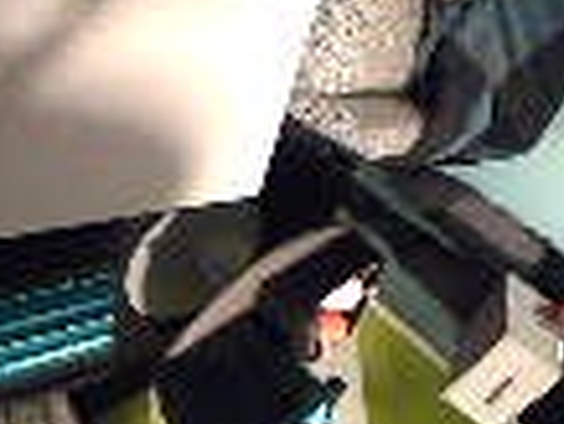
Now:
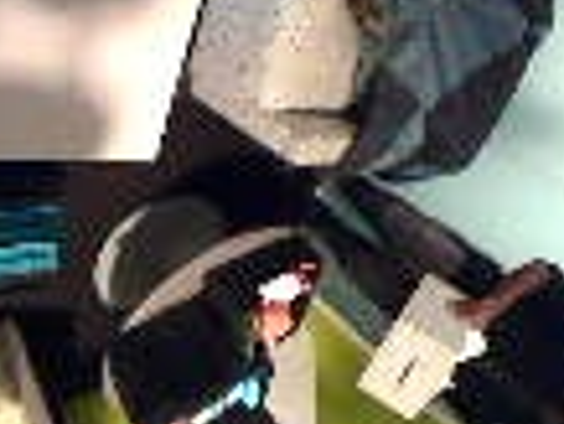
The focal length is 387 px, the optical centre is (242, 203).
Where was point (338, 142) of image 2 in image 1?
[408, 128]
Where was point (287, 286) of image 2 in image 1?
[349, 294]
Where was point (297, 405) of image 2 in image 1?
[348, 406]
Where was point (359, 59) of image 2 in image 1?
[424, 31]
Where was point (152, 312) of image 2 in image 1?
[204, 332]
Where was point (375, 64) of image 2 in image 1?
[440, 37]
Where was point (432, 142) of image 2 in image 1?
[498, 123]
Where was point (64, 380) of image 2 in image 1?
[99, 392]
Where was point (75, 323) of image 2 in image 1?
hidden
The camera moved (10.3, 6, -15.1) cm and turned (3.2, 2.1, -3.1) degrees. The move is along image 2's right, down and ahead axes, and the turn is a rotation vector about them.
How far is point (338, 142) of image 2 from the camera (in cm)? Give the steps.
Same point in image 1: (408, 128)
Lens distortion: too large to triangulate
Depth ≈ 97.2 cm
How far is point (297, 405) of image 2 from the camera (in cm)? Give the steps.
Same point in image 1: (348, 406)
Lens distortion: too large to triangulate
Depth ≈ 165.4 cm
